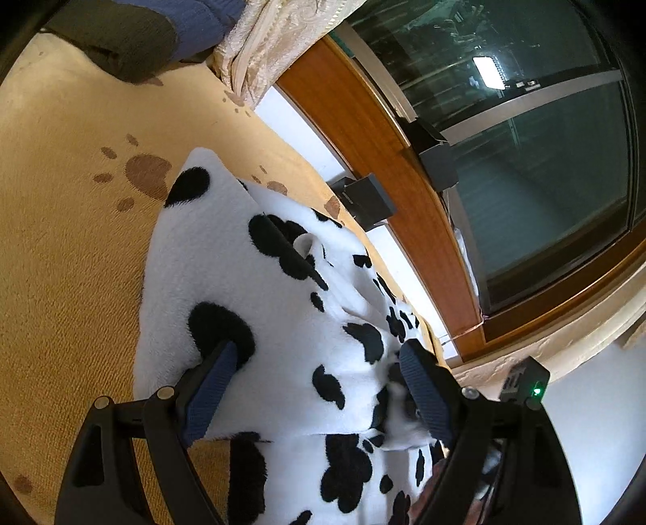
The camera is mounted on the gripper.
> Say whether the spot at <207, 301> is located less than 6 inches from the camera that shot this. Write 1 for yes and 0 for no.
1
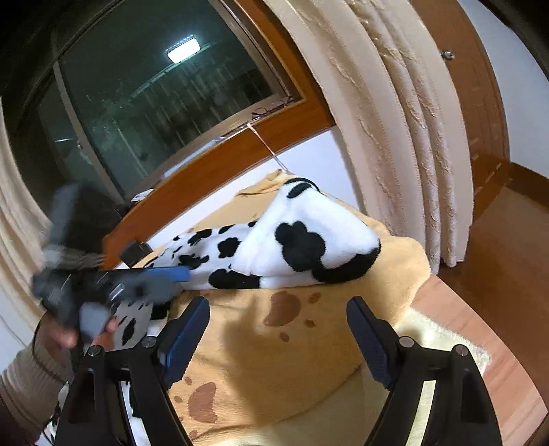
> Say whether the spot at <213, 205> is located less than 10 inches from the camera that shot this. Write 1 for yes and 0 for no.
0
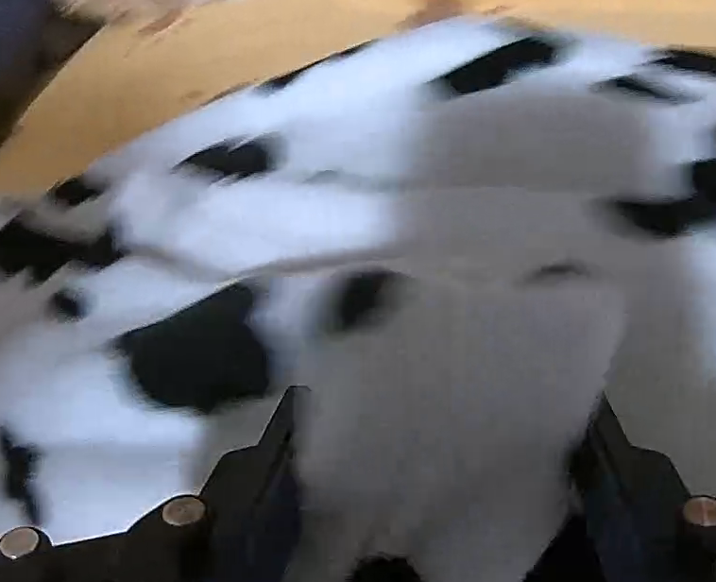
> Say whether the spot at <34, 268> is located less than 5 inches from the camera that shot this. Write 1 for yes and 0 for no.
0
